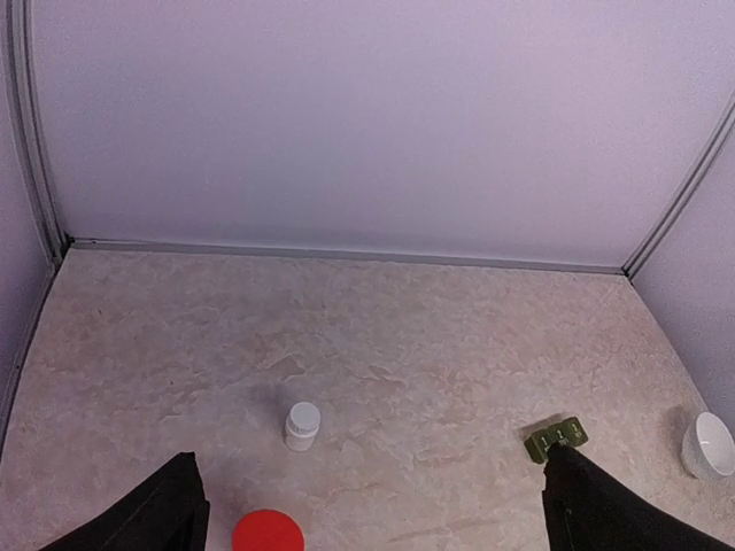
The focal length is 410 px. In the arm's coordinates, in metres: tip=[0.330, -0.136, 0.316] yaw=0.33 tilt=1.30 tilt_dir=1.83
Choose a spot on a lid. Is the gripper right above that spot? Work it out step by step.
Lid: at (267, 528)
Going straight down, the gripper lands: below the picture
Gap right in the picture: about -0.021 m
Gap up in the picture: about 0.024 m
Picture right, in the arm's axes = (cos(yaw), sin(yaw)) = (cos(0.33), sin(0.33)) = (0.946, 0.324)
Picture up, in the arm's axes = (-sin(yaw), cos(yaw)) = (-0.324, 0.946)
Move = gap right * picture right + gap up * picture up = -0.021 * (0.946, 0.324) + 0.024 * (-0.324, 0.946) = (-0.028, 0.016) m
Target = tip + move = (0.330, -0.136) + (-0.028, 0.016) = (0.302, -0.120) m
Length of the move = sqrt((-0.028)^2 + 0.016^2) = 0.032 m
Lined up (within 0.02 m)? 0.032 >= 0.02, so no
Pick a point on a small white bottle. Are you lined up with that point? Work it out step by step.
Small white bottle: at (304, 418)
Going straight down, the gripper lands: below the picture
Gap right in the picture: about 0.003 m
Gap up in the picture: about 0.144 m
Picture right, in the arm's axes = (cos(yaw), sin(yaw)) = (cos(0.33), sin(0.33)) = (0.946, 0.324)
Picture up, in the arm's axes = (-sin(yaw), cos(yaw)) = (-0.324, 0.946)
Move = gap right * picture right + gap up * picture up = 0.003 * (0.946, 0.324) + 0.144 * (-0.324, 0.946) = (-0.044, 0.137) m
Target = tip + move = (0.330, -0.136) + (-0.044, 0.137) = (0.286, 0.001) m
Length of the move = sqrt((-0.044)^2 + 0.137^2) = 0.144 m
Lined up (within 0.02 m)? 0.144 >= 0.02, so no
